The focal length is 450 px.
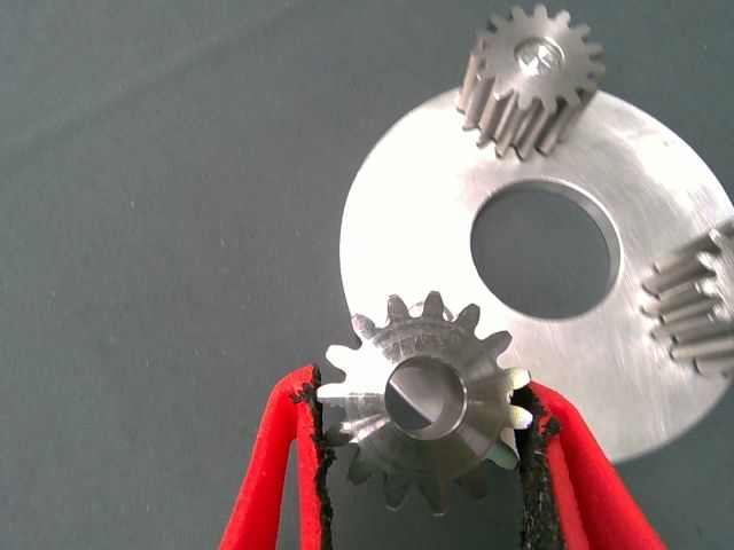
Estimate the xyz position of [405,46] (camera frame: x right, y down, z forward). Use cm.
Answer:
(1.2, -9.4, 17.9)

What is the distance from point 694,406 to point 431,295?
10.2 centimetres

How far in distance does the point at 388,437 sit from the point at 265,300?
0.08 meters

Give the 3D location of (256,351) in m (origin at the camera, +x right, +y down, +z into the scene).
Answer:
(-0.038, 0.023, 0.143)

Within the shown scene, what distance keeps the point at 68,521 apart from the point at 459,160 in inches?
6.56

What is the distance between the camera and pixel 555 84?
0.443 ft

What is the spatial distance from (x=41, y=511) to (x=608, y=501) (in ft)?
0.49

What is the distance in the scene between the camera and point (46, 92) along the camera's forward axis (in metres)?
0.17

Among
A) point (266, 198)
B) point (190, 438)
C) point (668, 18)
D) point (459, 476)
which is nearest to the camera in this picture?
point (459, 476)

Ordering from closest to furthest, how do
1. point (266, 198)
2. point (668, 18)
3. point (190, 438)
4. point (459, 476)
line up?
point (459, 476), point (190, 438), point (266, 198), point (668, 18)

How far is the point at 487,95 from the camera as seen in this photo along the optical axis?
144mm

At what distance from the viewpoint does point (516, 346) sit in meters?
0.14

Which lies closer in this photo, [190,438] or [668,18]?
[190,438]

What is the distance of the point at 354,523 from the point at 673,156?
165 mm

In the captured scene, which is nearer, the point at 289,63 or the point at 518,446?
the point at 518,446

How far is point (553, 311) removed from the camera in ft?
0.48

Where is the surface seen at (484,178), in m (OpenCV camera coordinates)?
(0.039, -0.036, 0.156)

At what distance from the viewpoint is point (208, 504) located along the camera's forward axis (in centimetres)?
13.0

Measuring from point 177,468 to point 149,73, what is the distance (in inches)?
5.79

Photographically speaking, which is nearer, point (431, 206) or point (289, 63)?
point (431, 206)

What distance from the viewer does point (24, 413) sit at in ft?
0.45

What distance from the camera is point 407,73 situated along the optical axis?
0.17m

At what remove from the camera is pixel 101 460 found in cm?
13.3
